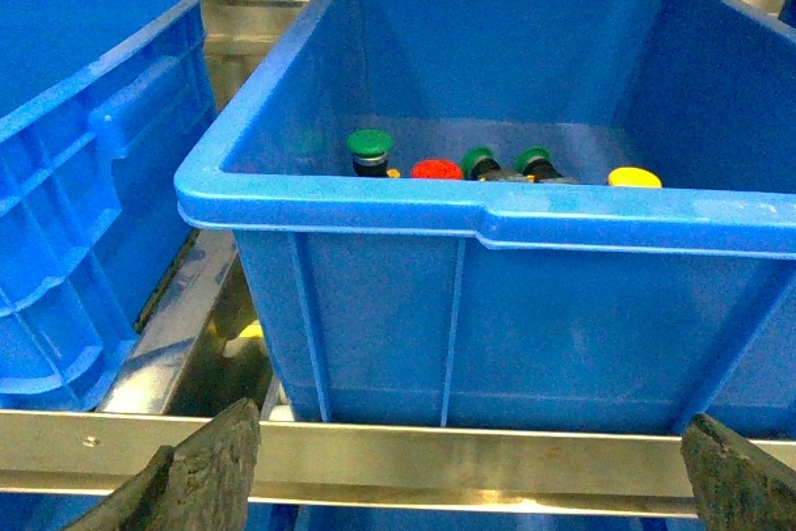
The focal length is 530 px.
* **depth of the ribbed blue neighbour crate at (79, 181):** 29 centimeters
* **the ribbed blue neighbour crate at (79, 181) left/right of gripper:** left
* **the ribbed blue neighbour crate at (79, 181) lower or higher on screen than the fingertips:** higher
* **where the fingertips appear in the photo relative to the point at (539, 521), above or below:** above
